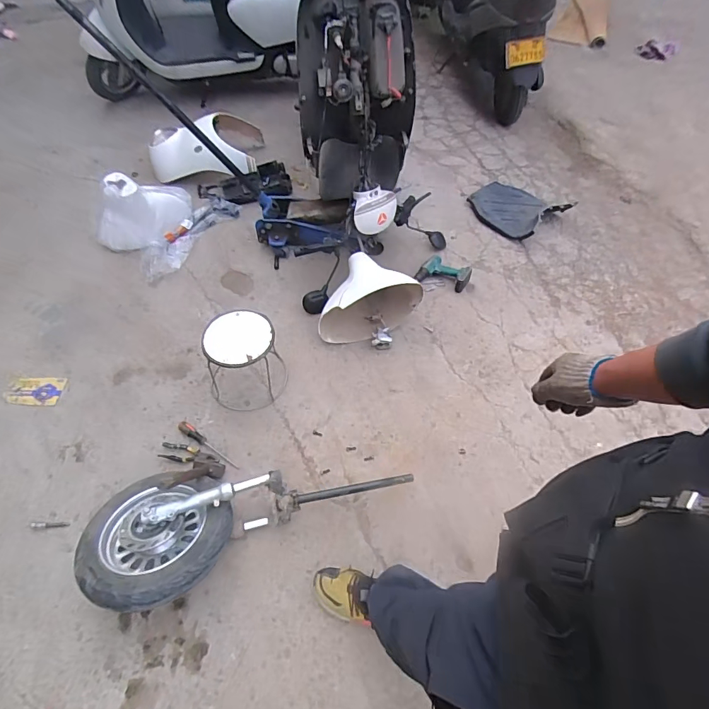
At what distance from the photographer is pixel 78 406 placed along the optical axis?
1.459 meters

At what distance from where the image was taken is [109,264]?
1.914m

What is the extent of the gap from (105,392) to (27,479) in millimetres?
337

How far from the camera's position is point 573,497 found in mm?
356

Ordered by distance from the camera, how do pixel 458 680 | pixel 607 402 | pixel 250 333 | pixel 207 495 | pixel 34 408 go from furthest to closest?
pixel 34 408 > pixel 250 333 > pixel 207 495 > pixel 607 402 > pixel 458 680

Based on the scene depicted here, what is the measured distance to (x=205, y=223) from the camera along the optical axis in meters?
2.083

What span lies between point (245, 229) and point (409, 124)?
90.4 cm

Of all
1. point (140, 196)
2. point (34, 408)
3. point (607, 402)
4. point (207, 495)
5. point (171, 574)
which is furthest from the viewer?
point (140, 196)

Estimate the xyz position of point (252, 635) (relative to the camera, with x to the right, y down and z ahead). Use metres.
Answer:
(-0.251, 0.692, 1.044)

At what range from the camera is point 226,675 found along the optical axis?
999 millimetres

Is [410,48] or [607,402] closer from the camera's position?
[607,402]

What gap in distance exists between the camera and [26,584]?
1132 millimetres

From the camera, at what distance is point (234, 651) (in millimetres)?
1026

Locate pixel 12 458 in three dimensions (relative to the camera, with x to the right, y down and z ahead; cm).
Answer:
(-109.4, 33.4, 135.5)

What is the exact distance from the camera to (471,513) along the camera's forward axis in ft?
3.934

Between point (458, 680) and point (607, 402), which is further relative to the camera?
point (607, 402)

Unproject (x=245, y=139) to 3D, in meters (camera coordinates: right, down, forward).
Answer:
(-0.660, -1.303, 2.573)

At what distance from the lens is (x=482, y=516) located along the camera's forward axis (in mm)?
1193

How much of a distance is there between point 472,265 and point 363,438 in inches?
36.10

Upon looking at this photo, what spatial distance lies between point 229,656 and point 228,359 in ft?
2.491

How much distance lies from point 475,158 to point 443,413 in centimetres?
164.8

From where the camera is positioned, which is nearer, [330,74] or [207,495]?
[207,495]

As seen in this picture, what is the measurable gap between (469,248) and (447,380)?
0.715 meters
